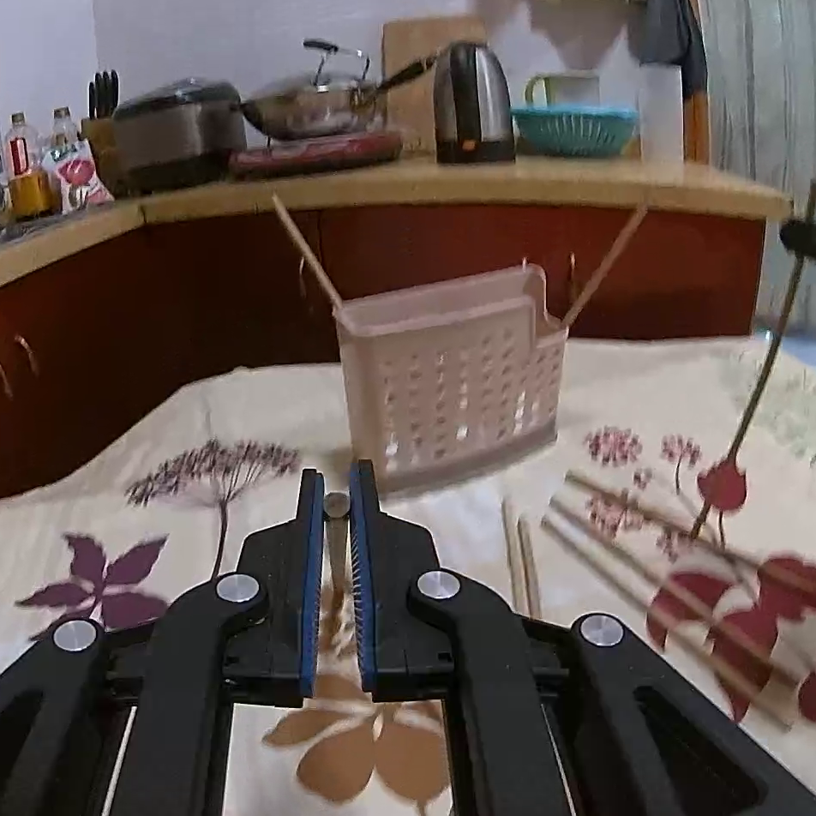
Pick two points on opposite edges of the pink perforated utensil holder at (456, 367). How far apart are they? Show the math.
Real size ≈ 15.6 cm
Edges: (438, 283), (476, 471)
Size in pixels = sqrt((476 - 438)^2 + (471 - 283)^2) = 192 px
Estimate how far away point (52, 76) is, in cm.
126.1
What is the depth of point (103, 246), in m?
0.852
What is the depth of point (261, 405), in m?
0.597
